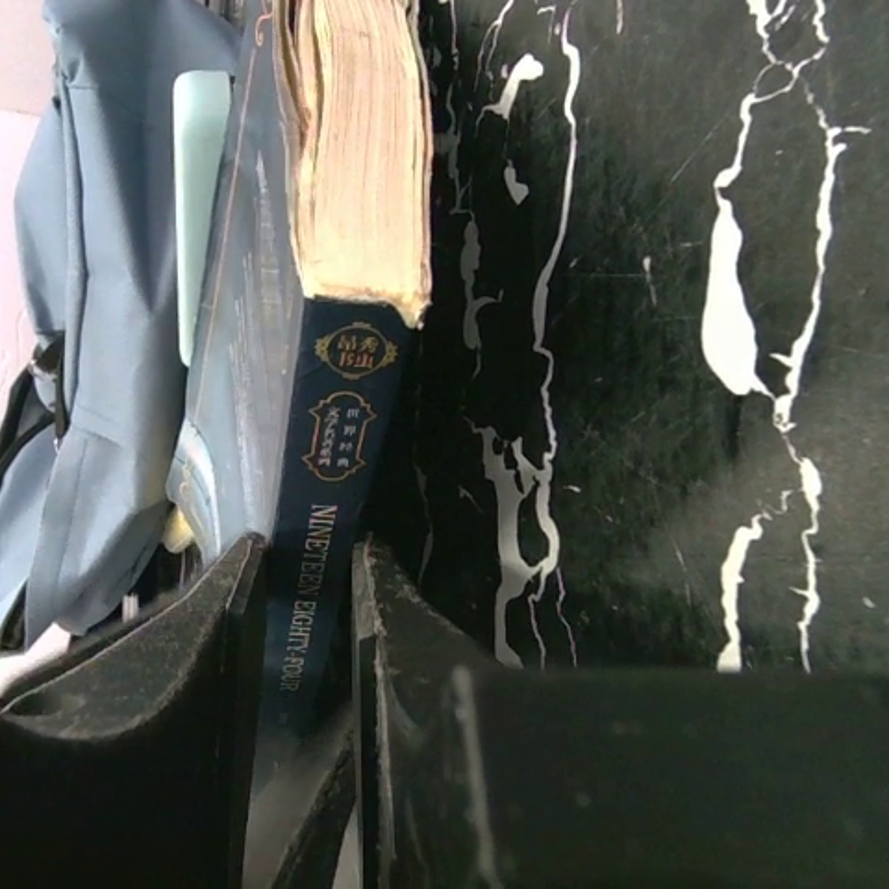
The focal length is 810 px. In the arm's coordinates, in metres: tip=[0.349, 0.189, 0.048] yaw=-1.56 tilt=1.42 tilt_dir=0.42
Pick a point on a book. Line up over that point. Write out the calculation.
Book: at (319, 269)
Spot straight below the gripper: (315, 547)
Offset right in the picture ≈ 0.048 m
Offset up in the picture ≈ 0.030 m
Picture right, in the arm's axes = (cos(yaw), sin(yaw)) = (cos(-1.56), sin(-1.56)) = (0.011, -1.000)
Picture up, in the arm's axes = (-sin(yaw), cos(yaw)) = (1.000, 0.011)
Move = offset right × picture right + offset up × picture up = 0.048 × (0.011, -1.000) + 0.030 × (1.000, 0.011) = (0.031, -0.048) m
New position = tip + move = (0.349, 0.189) + (0.031, -0.048) = (0.380, 0.141) m
Distance to move = √(0.031² + (-0.048)²) = 0.057 m
Lined up before moving (within 0.02 m)? 0.057 ≥ 0.02, so no
